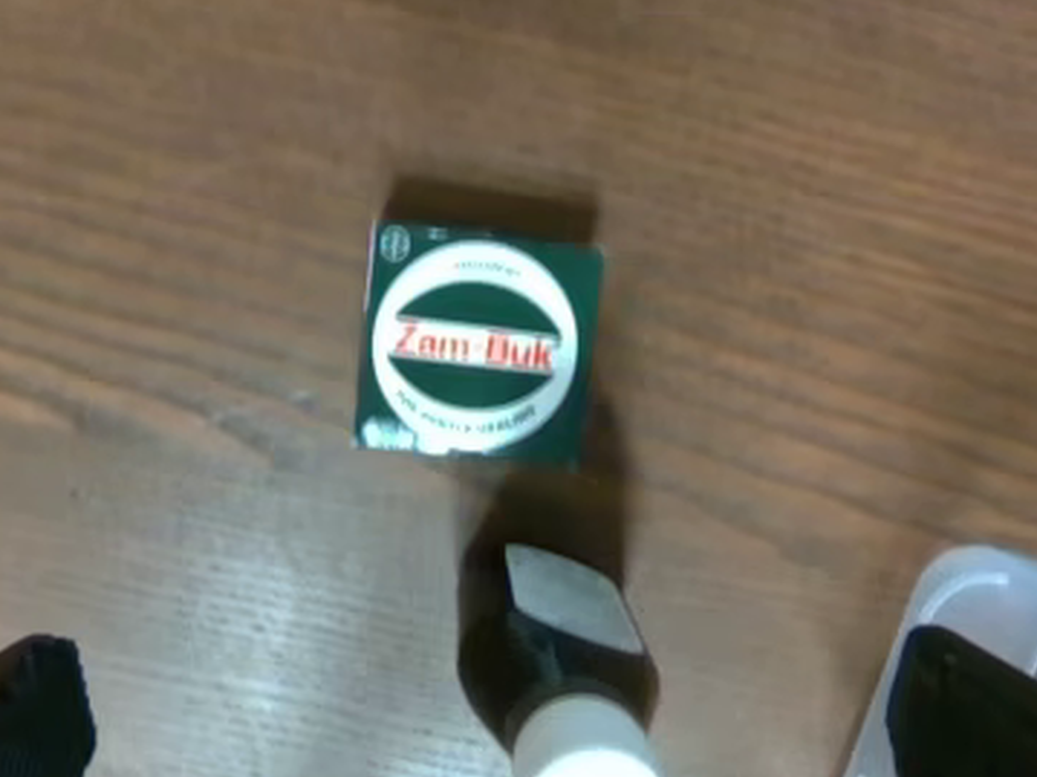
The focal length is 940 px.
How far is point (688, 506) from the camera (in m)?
0.290
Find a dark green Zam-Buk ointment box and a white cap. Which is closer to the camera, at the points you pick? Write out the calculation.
Dark green Zam-Buk ointment box: pixel (480, 313), depth ≈ 25.5 cm
White cap: pixel (584, 766), depth ≈ 18.1 cm
Compare the depths: 18.1 < 25.5
Closer to the camera: white cap
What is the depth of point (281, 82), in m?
0.273
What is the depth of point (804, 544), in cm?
29.2
